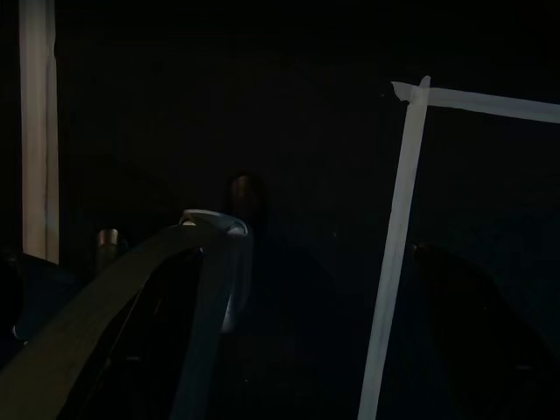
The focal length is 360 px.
(1) In this picture, how far from the camera is point column 319, row 76?
[A] 62 cm [B] 115 cm
Solution: A
(2) Depth estimate for point column 518, row 181, please.
[A] 65 cm [B] 140 cm
Solution: A
(3) i need the depth for point column 549, row 162
[A] 115 cm [B] 64 cm
Solution: B
(4) How far is point column 297, row 108 from where the picture was taken?
[A] 63 cm [B] 34 cm
Solution: A
(5) Estimate how far from the lens point column 541, row 300 is.
[A] 68 cm [B] 130 cm
Solution: A
(6) What is the depth value of point column 44, row 66?
[A] 103 cm [B] 62 cm [C] 37 cm
Solution: B
(7) Work out how far point column 372, row 241 is from the camera's viewpoint.
[A] 137 cm [B] 283 cm [C] 66 cm
Solution: C
